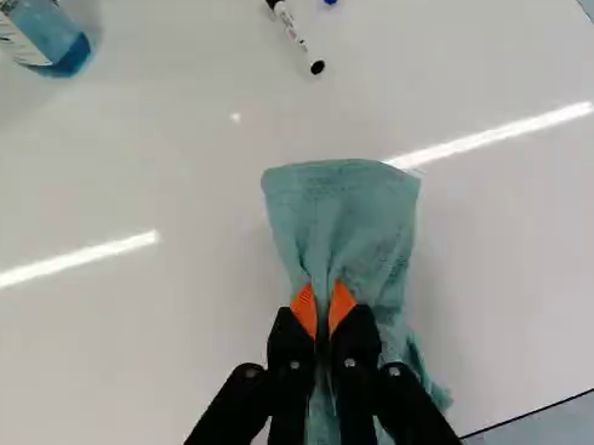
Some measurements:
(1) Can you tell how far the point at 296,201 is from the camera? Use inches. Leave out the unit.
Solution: 6.4
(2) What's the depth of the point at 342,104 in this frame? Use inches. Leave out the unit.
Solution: 12.0
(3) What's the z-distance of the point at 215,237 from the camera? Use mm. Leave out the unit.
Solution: 280
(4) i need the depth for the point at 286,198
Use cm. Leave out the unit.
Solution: 16.4
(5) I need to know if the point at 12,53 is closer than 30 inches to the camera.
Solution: Yes
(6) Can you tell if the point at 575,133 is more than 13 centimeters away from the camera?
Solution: Yes
